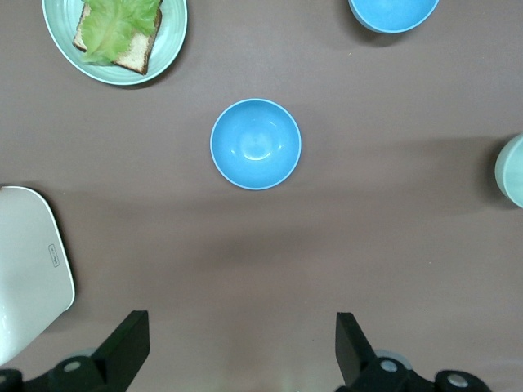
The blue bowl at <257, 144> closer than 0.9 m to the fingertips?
yes
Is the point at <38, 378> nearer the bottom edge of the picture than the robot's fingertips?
yes
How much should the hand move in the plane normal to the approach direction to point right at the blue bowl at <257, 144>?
left: 0.002 m and up: 0.120 m
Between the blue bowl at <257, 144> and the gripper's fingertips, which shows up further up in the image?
the blue bowl at <257, 144>
